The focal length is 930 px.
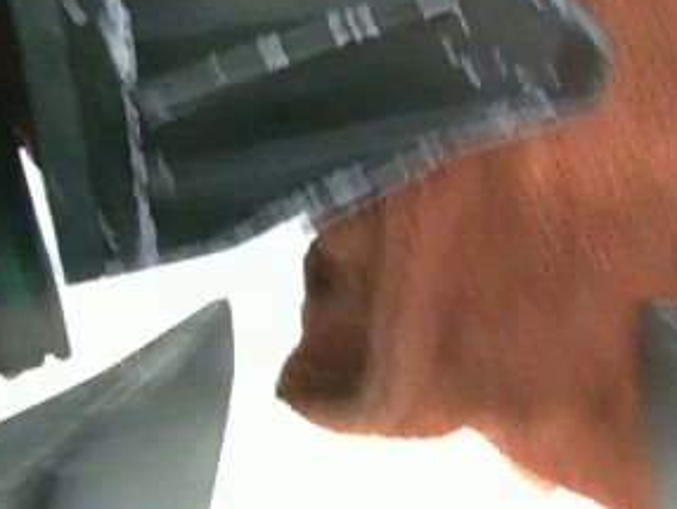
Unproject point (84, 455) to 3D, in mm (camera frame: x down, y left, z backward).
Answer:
(18, 23, -89)

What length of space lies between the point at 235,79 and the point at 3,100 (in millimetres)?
28

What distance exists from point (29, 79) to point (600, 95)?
3.61 inches

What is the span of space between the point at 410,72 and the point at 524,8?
0.064 ft

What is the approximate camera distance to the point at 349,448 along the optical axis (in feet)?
0.75

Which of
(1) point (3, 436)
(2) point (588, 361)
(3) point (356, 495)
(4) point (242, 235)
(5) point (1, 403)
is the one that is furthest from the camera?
(5) point (1, 403)

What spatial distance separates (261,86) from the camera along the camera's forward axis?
0.11 m

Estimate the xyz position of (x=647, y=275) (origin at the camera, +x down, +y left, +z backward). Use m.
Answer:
(0.004, -0.052, -0.154)

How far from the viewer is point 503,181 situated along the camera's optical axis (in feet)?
0.52

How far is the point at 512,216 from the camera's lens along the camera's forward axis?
0.16 metres

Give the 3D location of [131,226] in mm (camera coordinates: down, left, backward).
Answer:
(-3, 23, -106)

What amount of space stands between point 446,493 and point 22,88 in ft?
0.51

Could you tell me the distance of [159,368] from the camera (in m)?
0.11

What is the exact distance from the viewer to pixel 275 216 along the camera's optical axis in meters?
0.12

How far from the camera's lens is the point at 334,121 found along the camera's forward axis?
0.405 ft

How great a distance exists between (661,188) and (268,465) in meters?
0.14

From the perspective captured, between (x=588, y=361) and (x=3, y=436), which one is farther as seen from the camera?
(x=588, y=361)

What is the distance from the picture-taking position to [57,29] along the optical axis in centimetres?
8.8

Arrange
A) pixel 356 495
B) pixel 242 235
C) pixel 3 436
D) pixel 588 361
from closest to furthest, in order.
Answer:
pixel 3 436
pixel 242 235
pixel 588 361
pixel 356 495

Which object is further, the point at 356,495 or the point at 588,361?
the point at 356,495

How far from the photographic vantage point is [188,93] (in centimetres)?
10.8

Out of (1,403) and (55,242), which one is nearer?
(55,242)
